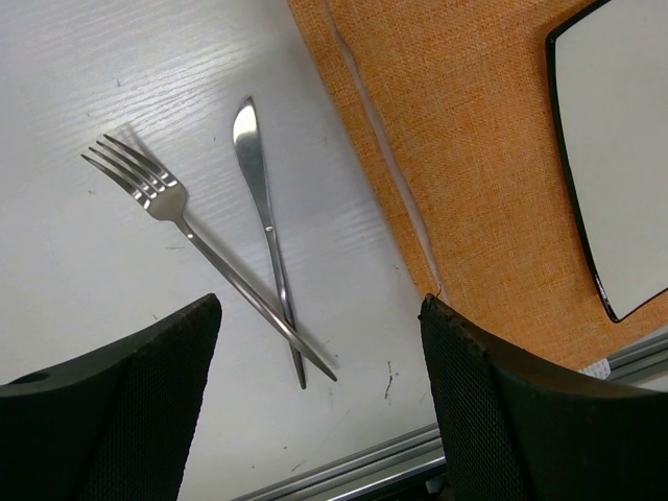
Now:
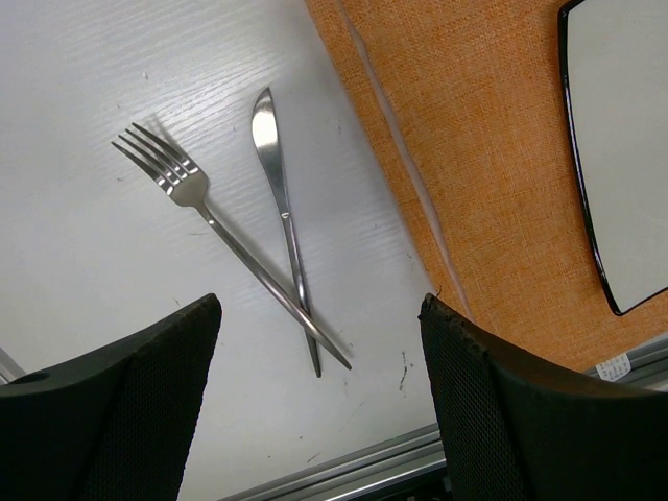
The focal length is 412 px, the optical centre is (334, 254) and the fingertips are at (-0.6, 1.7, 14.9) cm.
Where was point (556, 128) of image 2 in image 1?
[545, 141]
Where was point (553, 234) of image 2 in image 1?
[540, 244]
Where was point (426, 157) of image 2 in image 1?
[416, 171]
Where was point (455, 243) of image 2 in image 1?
[444, 256]
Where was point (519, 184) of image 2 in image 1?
[507, 196]
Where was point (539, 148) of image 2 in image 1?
[528, 161]
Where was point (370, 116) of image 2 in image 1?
[358, 129]
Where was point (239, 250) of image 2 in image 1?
[219, 264]
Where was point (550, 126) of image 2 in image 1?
[539, 139]
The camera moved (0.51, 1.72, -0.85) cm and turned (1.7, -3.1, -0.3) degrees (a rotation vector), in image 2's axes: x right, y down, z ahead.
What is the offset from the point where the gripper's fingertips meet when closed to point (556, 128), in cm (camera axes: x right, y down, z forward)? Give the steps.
Same point in image 1: (545, 141)
Lens distortion: small
With the camera's turn undone = (545, 141) rotated by (-1.7, 3.1, 0.3) degrees = (573, 152)
Disparity in y = 152 - 128 = 24 px
Pixels from centre = 152 - 254 = -102 px
Depth = (focal length * move down - pixels from centre * move ahead) / disparity = (412 * 1.72 - (-102) * (-0.85)) / 24 = (708.64 - 86.7) / 24 = 621.94 / 24 = 25.9 cm
Right of the camera ≈ 14.2 cm
Down from the camera ≈ -8.0 cm
Offset = (right, down, depth) - fingertips = (14.2, -8.0, 25.9) - (-0.6, 1.7, 14.9) = (14.8, -9.7, 11.0) cm
Between the fingers? no
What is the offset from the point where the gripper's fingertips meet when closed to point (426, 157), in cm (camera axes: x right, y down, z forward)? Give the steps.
Same point in image 1: (416, 171)
Lens distortion: small
With the camera's turn undone = (416, 171) rotated by (-1.7, 3.1, 0.3) degrees = (439, 183)
Disparity in y = 183 - 157 = 26 px
Pixels from centre = 183 - 254 = -71 px
Depth = (focal length * move down - pixels from centre * move ahead) / disparity = (412 * 1.72 - (-71) * (-0.85)) / 26 = (708.64 - 60.35) / 26 = 648.29 / 26 = 24.9 cm
Right of the camera = (x - centre x) * depth / focal length = (426 - 334) * 24.9 / 412 = 5.6 cm
Down from the camera = (y - centre y) * depth / focal length = (157 - 254) * 24.9 / 412 = -5.9 cm
Offset = (right, down, depth) - fingertips = (5.6, -5.9, 24.9) - (-0.6, 1.7, 14.9) = (6.2, -7.6, 10.0) cm
Between the fingers? no
